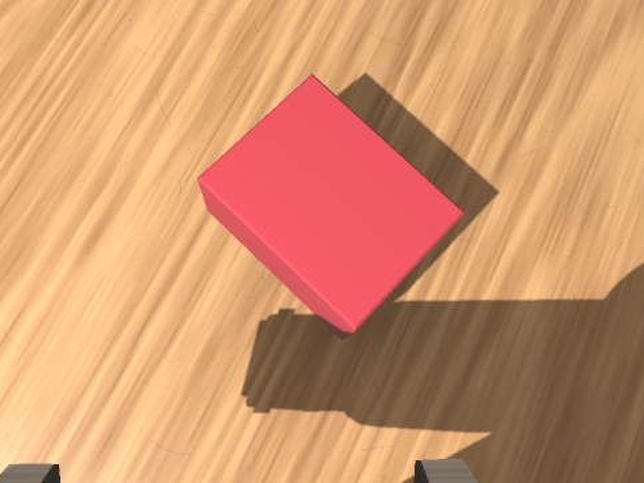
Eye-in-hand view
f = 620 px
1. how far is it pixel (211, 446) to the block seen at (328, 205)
They're about 9 cm apart.
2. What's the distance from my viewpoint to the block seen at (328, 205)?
It's about 19 cm away.
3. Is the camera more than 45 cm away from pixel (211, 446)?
no
